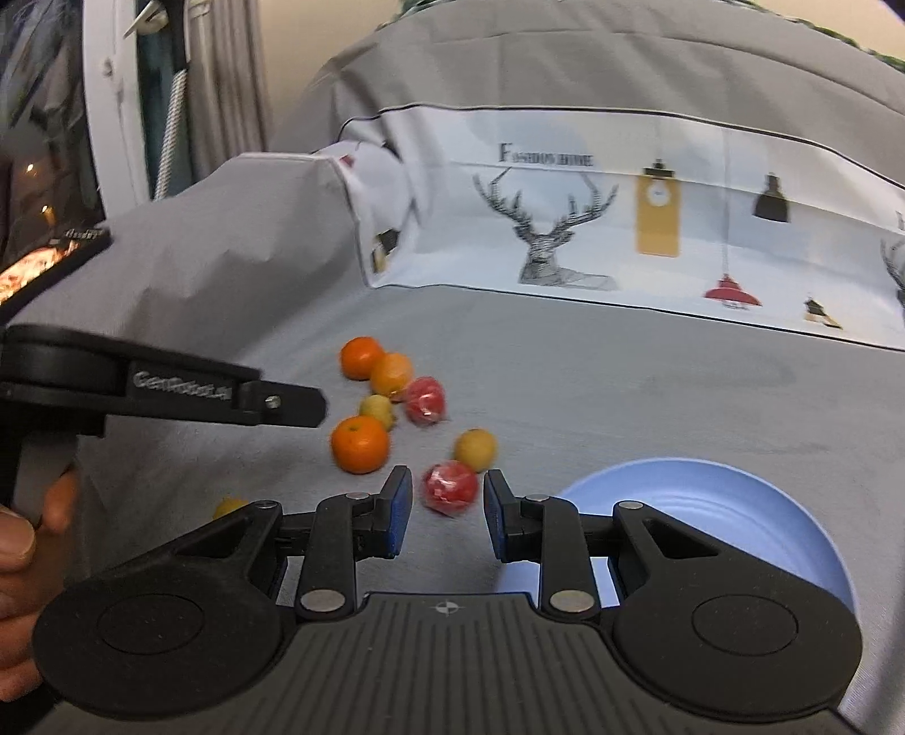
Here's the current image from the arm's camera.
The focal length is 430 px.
If you had to point to where the blue plate near (736, 509) is, would you point right or left of centre?
right

With columns numbered from the left edge, is the column shift that would bring the blue plate near (736, 509) to the centre positive or negative?
negative

